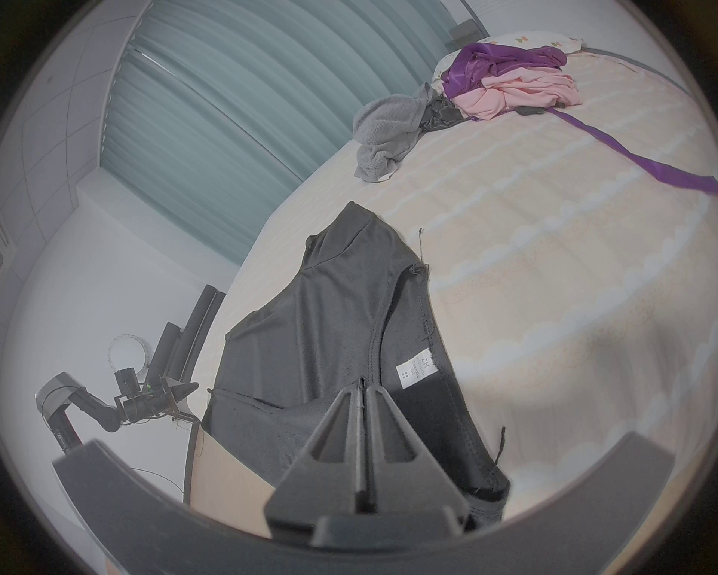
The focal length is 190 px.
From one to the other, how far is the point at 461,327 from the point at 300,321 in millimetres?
205

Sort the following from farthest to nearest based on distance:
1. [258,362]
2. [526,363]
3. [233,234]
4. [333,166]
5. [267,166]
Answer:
[233,234], [267,166], [333,166], [258,362], [526,363]

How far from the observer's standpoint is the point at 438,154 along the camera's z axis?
0.892 ft

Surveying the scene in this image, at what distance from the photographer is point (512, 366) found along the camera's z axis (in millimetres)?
95

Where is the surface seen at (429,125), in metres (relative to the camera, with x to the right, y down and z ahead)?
(0.153, -0.349, 0.327)

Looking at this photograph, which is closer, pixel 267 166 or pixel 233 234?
pixel 267 166

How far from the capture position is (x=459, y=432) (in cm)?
9.0

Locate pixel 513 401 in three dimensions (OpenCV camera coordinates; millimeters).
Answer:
(91, 66, 84)

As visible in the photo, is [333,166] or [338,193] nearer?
[338,193]

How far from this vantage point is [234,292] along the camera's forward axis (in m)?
0.832

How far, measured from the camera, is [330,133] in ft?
3.990

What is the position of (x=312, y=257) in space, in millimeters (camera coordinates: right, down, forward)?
(-88, -58, 363)

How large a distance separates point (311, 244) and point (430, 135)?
1.143ft

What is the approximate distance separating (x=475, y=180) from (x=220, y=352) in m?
0.760

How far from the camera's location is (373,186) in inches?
14.34

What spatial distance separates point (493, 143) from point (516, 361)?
28.3 centimetres

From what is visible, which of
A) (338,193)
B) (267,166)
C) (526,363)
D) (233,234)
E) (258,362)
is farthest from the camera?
(233,234)

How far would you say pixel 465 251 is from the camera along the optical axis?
0.522ft

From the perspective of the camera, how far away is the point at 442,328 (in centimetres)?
14.0

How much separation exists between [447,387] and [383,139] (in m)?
0.420

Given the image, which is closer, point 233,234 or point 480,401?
point 480,401

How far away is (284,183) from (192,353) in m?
2.006

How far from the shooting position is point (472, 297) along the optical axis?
0.446ft
